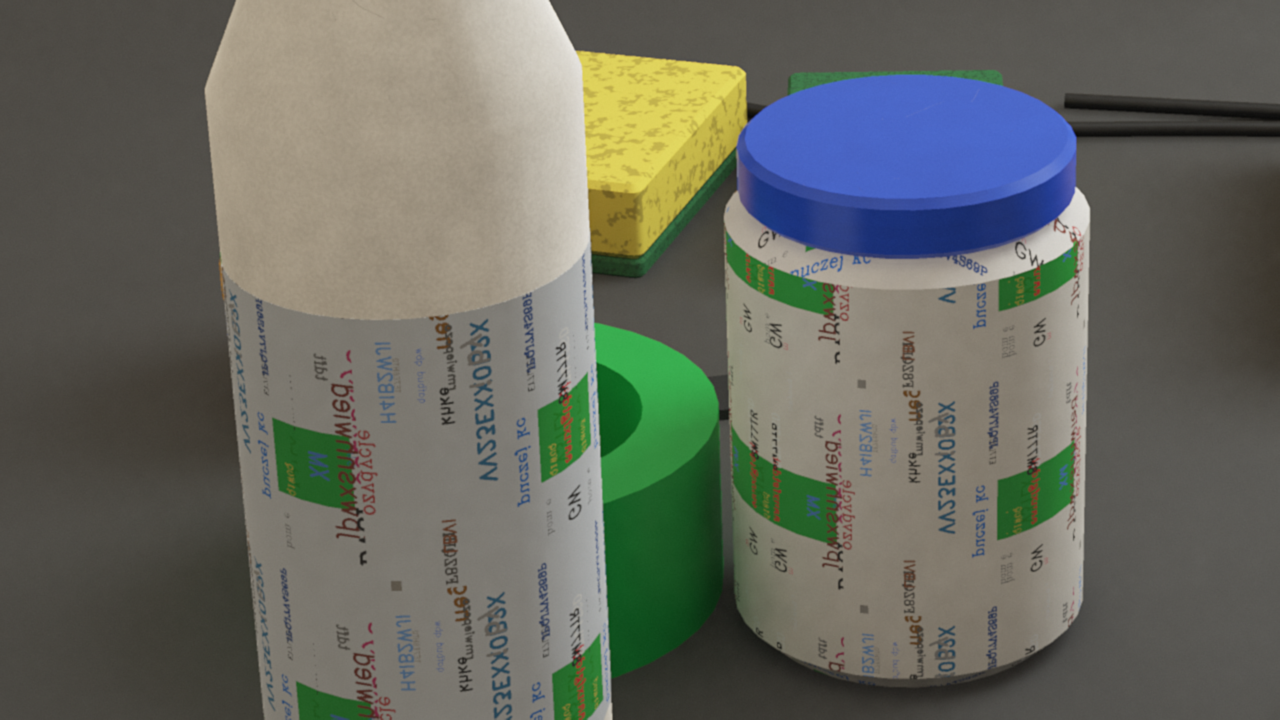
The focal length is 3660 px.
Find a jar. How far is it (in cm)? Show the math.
Position in the image: (907, 378)
Opposite edges: (907, 75), (907, 686)
Apparent span = 686 − 75 = 611 px
True span ≈ 14.7 cm
Distance = focal length × true span / apparent span = 3660 × 14.7 / 611 = 88.1 cm
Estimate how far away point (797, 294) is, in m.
0.834
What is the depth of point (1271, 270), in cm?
108.1
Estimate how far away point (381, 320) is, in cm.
71.9
